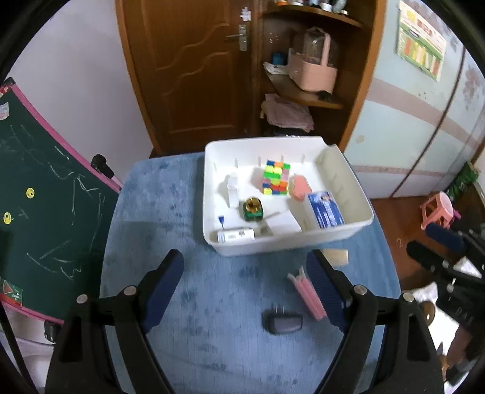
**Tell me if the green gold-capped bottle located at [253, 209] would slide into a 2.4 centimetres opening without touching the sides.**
no

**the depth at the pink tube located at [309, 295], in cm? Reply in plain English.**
The distance from the camera to the pink tube located at [309, 295] is 27.8 centimetres.

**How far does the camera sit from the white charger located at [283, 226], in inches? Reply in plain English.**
The range from the camera to the white charger located at [283, 226] is 13.5 inches.

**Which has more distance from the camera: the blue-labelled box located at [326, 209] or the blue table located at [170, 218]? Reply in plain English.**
Depth comparison of the blue table located at [170, 218] and the blue-labelled box located at [326, 209]: the farther is the blue table.

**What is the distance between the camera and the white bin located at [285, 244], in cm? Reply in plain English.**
The depth of the white bin located at [285, 244] is 31.2 centimetres.

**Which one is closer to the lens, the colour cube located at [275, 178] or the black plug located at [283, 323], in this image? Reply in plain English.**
Comparing how far the colour cube located at [275, 178] and the black plug located at [283, 323] are from the camera, the nearer is the black plug.

